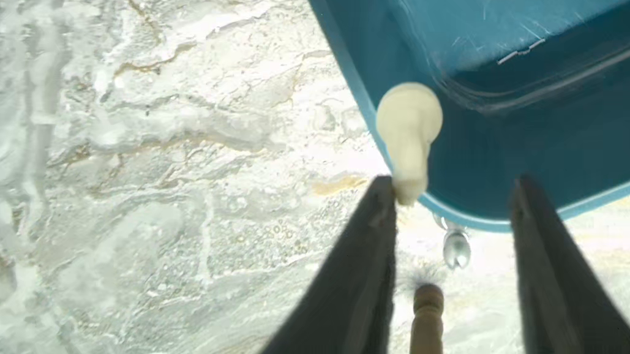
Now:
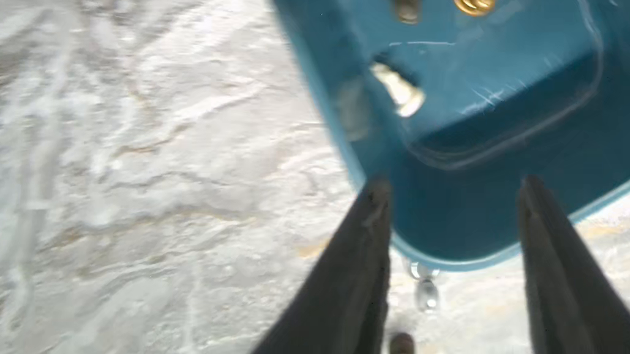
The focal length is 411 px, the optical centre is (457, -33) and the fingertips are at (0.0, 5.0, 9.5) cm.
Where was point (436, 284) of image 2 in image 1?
[467, 238]
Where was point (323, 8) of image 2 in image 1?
out of view
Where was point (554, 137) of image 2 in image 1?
[617, 82]
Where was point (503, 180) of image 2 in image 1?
[549, 129]
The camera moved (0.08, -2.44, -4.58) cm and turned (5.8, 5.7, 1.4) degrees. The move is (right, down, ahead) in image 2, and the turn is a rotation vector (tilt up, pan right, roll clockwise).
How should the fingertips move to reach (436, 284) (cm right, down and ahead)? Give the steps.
In image 1: (467, 238)
Lens distortion: small, but non-square pixels can throw off triangulation
Depth ≈ 25.6 cm
Right of the camera ≈ -1.3 cm
Down from the camera ≈ 18.6 cm
Offset = (right, down, depth) - fingertips = (-1.3, 18.6, 25.6) - (0.0, 5.0, 9.5) = (-1.3, 13.6, 16.1) cm
Would closing now pinch that exact spot? no
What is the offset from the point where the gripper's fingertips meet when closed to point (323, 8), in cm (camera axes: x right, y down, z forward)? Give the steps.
In image 1: out of view, so can't triangulate
Depth ≈ 22.0 cm
Right of the camera ≈ -7.2 cm
Down from the camera ≈ 2.0 cm
Offset = (right, down, depth) - fingertips = (-7.2, 2.0, 22.0) - (0.0, 5.0, 9.5) = (-7.2, -3.0, 12.5) cm
Would closing now pinch that exact spot? no
